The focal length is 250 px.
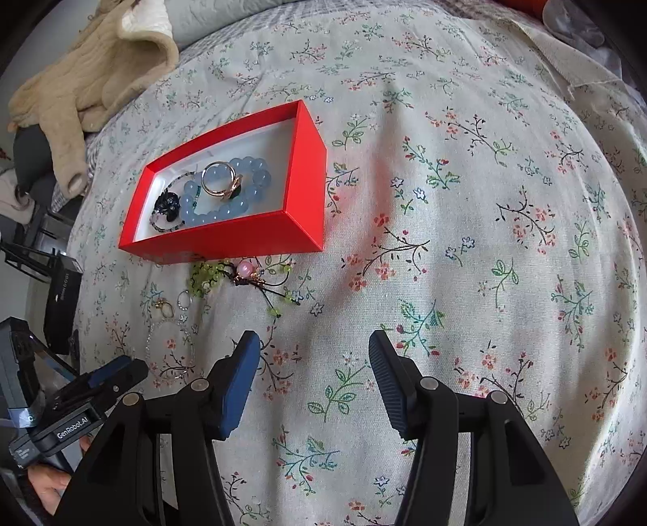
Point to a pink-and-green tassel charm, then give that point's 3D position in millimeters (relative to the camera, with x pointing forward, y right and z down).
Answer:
(253, 275), at (180, -47, 2)

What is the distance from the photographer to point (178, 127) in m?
0.319

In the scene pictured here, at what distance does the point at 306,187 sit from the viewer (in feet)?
0.473

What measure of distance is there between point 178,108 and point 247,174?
0.385 m

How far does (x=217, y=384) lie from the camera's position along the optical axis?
0.077m

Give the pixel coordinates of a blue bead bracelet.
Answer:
(227, 202)

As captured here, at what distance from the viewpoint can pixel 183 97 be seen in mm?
335

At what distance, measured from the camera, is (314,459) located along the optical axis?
0.127 meters

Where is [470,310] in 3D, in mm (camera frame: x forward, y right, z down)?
(131, 95, 23)

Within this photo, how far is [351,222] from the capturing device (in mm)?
169

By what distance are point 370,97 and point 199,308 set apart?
0.255 m

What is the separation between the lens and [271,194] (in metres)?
0.146

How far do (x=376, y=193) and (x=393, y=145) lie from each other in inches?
1.85

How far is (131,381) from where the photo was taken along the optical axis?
0.530ft

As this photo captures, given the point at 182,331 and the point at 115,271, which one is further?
the point at 115,271

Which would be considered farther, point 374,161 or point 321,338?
point 374,161

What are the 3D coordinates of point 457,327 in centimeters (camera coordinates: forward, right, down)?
(13.3, 8.6, 3.4)

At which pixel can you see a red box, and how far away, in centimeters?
[243,239], 15.0 centimeters

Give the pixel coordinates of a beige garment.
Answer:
[93,81]

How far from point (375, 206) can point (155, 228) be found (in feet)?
0.602

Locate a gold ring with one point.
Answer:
(220, 180)

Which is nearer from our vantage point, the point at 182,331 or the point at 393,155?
the point at 393,155
